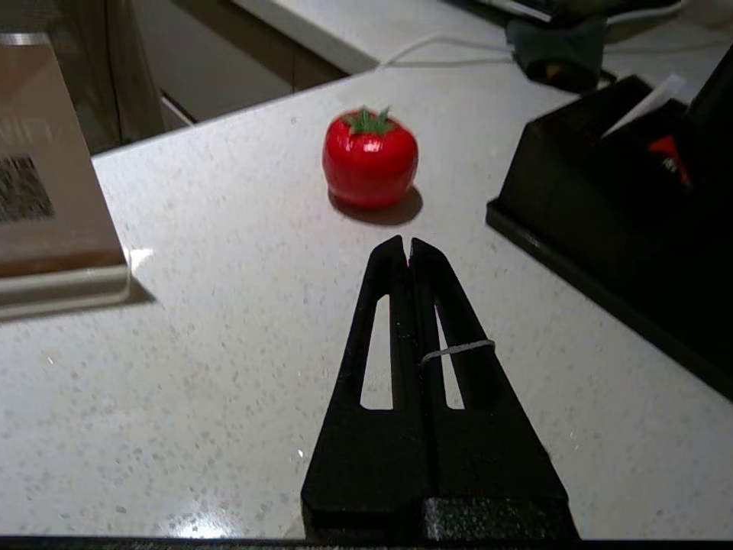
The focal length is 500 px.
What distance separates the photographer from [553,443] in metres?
0.294

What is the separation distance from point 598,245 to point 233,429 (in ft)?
0.887

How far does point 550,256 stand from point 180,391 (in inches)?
10.90

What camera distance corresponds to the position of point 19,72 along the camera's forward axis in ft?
0.770

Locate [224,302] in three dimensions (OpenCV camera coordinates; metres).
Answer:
(-0.096, 0.018, 0.335)

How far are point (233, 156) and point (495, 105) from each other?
11.72 inches

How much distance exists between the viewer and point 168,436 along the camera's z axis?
27.0 cm

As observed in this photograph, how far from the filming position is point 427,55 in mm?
620

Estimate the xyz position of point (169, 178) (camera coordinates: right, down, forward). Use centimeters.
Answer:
(-16.4, -8.0, 41.2)

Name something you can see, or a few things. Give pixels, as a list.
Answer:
- thin white string (455, 350)

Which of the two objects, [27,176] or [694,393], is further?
[694,393]

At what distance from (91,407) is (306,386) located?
12.1cm

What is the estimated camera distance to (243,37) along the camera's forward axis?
848mm

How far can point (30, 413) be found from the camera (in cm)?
27.0

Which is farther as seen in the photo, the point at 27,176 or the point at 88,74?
the point at 88,74

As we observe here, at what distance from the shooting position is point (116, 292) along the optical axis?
32.8 centimetres

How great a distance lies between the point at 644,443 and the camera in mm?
300

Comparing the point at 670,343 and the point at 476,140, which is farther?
the point at 476,140
